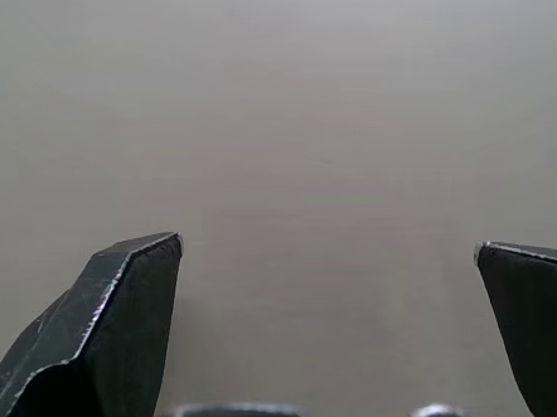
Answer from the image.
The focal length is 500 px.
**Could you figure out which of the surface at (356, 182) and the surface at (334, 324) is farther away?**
The surface at (356, 182).

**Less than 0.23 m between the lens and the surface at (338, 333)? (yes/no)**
Yes.

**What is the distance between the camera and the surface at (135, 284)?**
0.076 m.

